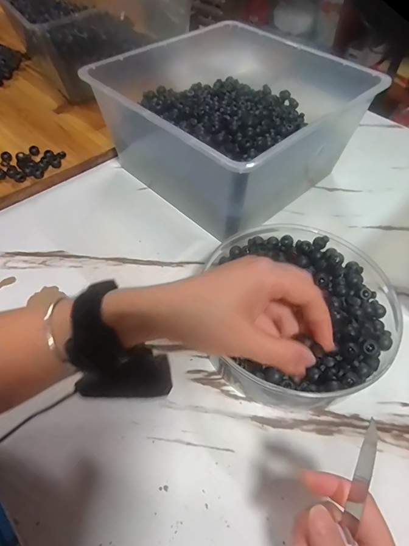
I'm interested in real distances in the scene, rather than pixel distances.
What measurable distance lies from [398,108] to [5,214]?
1416 mm

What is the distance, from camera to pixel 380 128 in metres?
0.636

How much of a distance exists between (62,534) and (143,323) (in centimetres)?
19.4

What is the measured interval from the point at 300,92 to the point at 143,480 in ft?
2.329

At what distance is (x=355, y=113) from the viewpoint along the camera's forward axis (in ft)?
1.457

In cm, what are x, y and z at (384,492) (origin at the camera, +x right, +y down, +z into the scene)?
(15.4, 18.7, 29.0)

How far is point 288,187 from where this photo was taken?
17.74 inches

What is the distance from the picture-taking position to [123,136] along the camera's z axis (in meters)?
0.529

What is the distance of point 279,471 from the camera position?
0.954ft

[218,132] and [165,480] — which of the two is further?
[218,132]

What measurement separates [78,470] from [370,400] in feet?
0.908

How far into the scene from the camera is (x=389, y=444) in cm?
30.9

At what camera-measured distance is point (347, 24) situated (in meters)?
1.228

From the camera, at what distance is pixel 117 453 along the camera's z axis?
298 mm

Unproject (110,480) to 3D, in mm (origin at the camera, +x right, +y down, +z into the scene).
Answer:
(-79, 175, 287)

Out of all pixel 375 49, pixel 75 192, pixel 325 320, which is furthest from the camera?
pixel 375 49

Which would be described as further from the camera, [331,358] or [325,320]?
[331,358]

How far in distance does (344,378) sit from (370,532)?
115 mm

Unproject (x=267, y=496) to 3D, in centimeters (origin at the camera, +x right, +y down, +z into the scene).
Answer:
(5.2, 18.6, 28.2)

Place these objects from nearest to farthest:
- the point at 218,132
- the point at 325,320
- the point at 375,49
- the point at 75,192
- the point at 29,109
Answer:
the point at 325,320
the point at 218,132
the point at 75,192
the point at 29,109
the point at 375,49

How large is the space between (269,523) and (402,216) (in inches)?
16.95

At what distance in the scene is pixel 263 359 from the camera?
22.7cm

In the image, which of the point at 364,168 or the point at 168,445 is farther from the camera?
the point at 364,168
